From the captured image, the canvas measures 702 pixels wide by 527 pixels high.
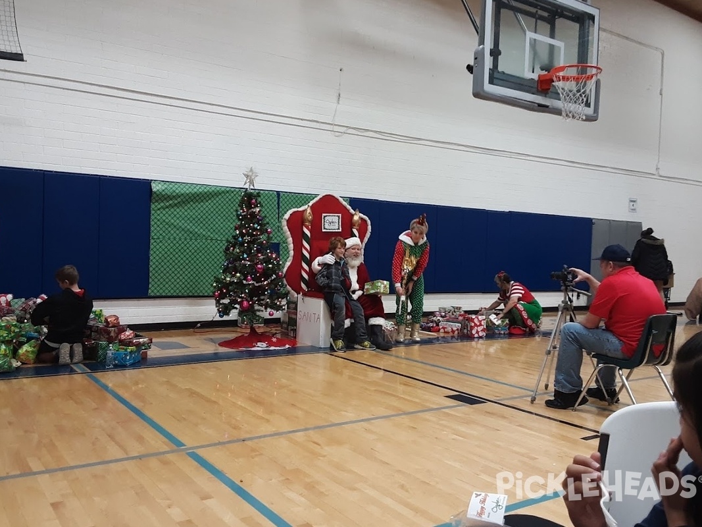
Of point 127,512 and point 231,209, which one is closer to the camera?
point 127,512

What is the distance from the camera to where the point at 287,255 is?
9.09 m

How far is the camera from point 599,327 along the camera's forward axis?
4818mm

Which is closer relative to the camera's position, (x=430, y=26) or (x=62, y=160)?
(x=62, y=160)

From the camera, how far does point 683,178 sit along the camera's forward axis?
48.7 ft

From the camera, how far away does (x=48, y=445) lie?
345 centimetres

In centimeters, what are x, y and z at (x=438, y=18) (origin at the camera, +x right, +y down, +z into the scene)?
(155, -435, 1069)

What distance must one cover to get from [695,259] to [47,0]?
15.0m

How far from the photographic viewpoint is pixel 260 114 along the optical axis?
8.92m

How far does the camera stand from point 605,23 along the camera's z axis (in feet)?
41.2

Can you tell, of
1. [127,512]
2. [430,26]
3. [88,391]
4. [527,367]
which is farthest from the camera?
[430,26]

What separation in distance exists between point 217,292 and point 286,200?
2376 millimetres

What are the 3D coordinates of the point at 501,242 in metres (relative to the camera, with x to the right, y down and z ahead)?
(2.87, -0.40, 11.56)

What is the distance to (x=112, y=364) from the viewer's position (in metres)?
5.79

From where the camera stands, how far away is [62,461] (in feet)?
10.6

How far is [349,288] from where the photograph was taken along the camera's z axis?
7.25 m

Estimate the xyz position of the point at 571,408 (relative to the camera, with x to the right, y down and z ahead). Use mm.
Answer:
(1755, 1151, 4828)

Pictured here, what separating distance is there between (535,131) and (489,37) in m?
4.61

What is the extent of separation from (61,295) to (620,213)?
39.9ft

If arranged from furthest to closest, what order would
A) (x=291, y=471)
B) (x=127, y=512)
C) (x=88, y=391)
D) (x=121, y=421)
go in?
1. (x=88, y=391)
2. (x=121, y=421)
3. (x=291, y=471)
4. (x=127, y=512)

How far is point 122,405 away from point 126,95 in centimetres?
493

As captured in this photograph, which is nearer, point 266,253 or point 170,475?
point 170,475

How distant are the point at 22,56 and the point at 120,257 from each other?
261cm
